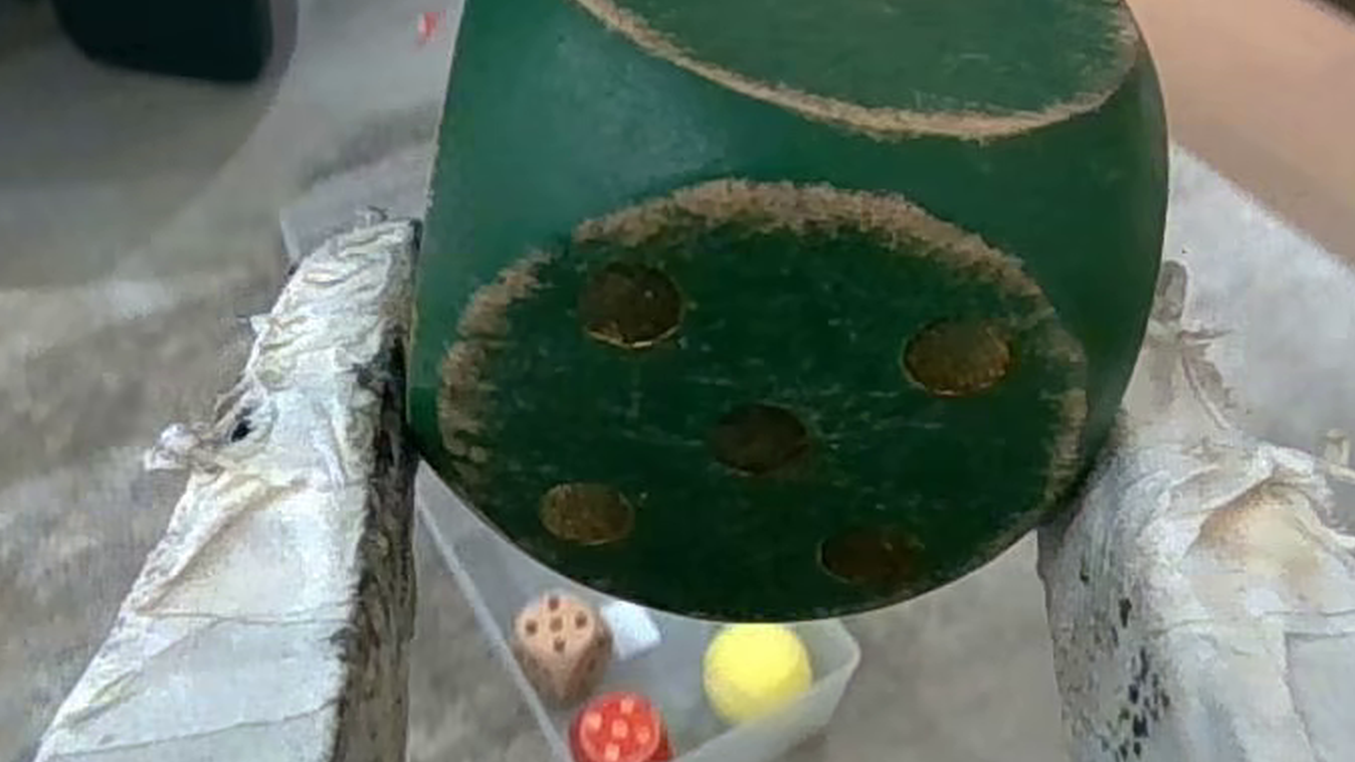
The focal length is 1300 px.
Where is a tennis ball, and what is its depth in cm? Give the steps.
Location: (758, 652)
Endpoints: (703, 683), (809, 656)
Apparent size = sqrt((809 - 703)^2 + (683 - 656)^2) = 109 px
True size: about 6.4 cm
Depth = focal length * true size / apparent size = 1300 * 6.4 / 109 = 76.3 cm
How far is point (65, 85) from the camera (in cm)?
135.6
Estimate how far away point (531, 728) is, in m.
0.803
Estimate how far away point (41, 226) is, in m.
1.189
